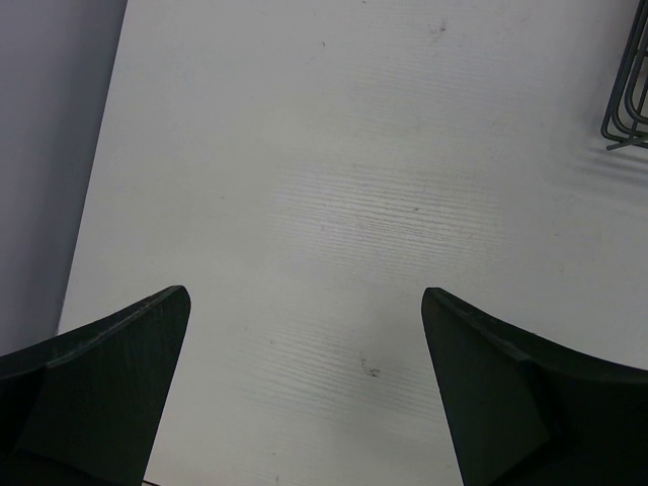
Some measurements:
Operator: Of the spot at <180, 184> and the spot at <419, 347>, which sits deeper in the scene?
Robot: The spot at <180, 184>
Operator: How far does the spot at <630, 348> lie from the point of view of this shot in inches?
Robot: Around 10.8 inches
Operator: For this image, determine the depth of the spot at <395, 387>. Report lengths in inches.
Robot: Around 11.9 inches
